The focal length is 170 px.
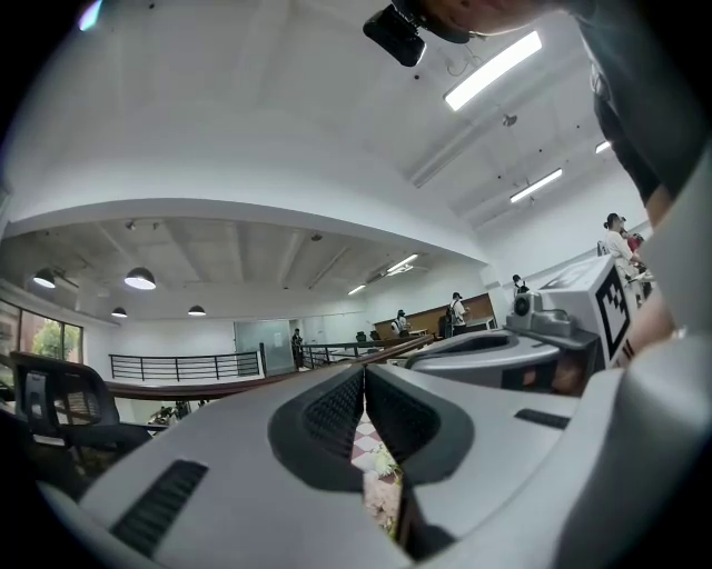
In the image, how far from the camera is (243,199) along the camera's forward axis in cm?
103.8

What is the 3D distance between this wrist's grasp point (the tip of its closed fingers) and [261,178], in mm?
1692

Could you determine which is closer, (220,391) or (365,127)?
(220,391)

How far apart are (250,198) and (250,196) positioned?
27 mm

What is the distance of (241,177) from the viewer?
43.08 inches

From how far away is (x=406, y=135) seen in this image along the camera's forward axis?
2.06 m

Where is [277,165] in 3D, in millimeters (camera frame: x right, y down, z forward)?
(-802, -1159, 1346)

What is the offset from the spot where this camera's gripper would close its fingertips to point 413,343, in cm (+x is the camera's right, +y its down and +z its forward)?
(55.9, 59.2, 156.6)

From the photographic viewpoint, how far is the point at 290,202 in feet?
4.18

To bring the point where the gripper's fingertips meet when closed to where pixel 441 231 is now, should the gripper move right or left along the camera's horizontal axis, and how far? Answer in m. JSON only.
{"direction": "right", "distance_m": 1.534}

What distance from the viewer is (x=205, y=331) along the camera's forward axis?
163.07 inches

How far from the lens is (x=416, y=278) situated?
6835 mm

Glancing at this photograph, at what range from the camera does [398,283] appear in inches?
282.18

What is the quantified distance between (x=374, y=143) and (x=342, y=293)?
5641 mm

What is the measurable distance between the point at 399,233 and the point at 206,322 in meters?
6.18

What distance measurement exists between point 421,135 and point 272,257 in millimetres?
4273

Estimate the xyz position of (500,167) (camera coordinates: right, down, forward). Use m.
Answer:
(3.072, -2.551, 2.592)

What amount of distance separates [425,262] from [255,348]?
732.0 centimetres

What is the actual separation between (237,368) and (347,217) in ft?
20.14

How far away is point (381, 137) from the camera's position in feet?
6.79

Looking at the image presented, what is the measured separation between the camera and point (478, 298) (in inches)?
222.71

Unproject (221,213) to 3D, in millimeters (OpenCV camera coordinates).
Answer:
(-1075, -543, 1041)

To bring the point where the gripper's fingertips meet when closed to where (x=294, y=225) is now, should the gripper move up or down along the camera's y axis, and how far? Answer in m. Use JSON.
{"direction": "up", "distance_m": 0.584}

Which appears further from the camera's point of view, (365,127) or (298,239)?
(298,239)

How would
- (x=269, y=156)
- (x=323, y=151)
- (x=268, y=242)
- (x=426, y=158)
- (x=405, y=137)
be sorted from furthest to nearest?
(x=268, y=242)
(x=426, y=158)
(x=405, y=137)
(x=323, y=151)
(x=269, y=156)

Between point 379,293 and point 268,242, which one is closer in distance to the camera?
point 268,242

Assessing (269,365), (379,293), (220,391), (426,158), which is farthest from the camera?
(379,293)
